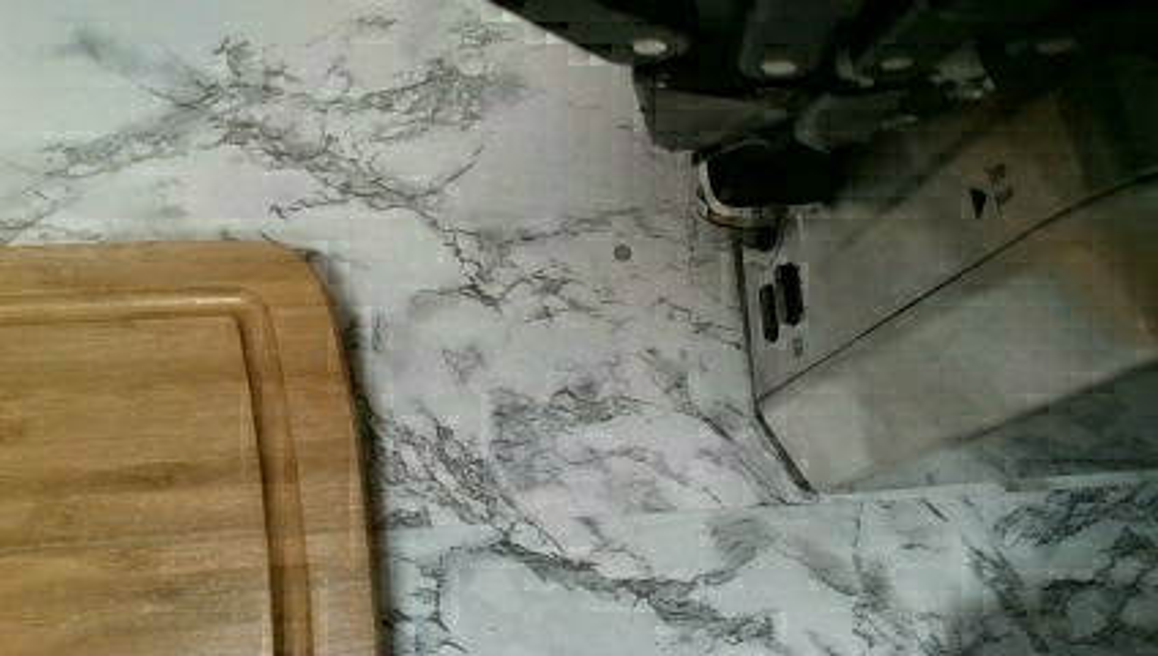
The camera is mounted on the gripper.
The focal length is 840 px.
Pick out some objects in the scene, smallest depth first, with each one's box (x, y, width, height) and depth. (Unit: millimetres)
- silver metal box: [740, 60, 418, 432], 143 mm
- wooden cutting board: [0, 243, 377, 413], 232 mm

